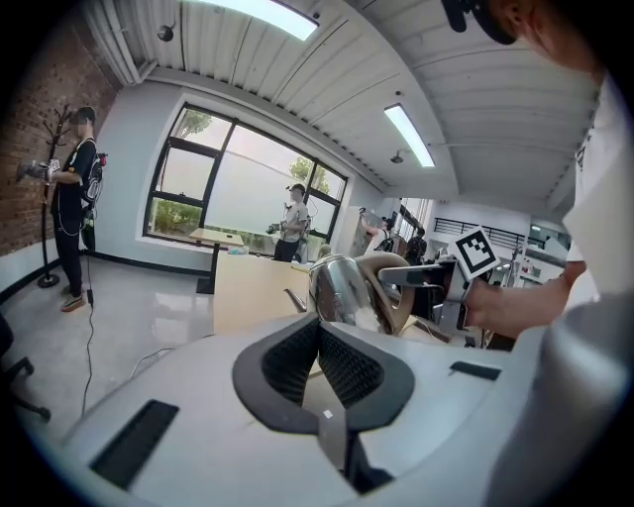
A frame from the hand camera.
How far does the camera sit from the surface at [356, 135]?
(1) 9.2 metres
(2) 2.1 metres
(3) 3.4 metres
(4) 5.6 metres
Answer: 2
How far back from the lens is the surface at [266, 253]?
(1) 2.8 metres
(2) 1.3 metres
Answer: 1
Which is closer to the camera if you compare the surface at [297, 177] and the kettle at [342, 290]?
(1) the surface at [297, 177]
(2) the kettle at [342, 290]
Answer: 2
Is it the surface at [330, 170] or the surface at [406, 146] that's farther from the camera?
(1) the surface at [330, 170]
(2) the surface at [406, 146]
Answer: 1
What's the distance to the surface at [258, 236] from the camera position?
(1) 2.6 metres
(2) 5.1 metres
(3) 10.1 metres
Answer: 1
